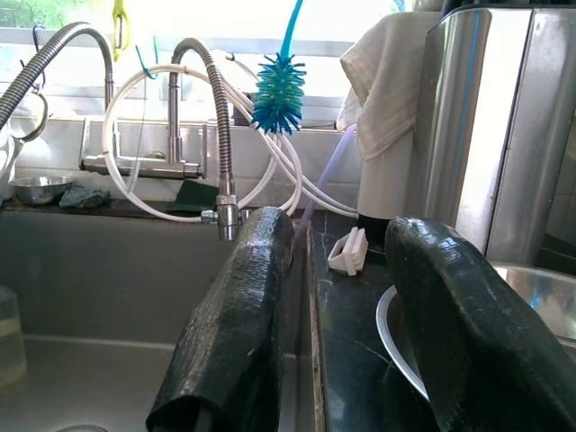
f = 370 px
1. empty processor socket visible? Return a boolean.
False
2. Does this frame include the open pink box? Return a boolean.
False
3. Work out how far the surface at [386, 337] is from the surface at [72, 26]. Report lengths in millimetres. No need to be exact.
463
4. For this image, is the camera closer to the surface at [334, 339] or not, when compared with the surface at [351, 377]? Return a boolean.
False
5. Point to a steel bowl.
[532, 288]
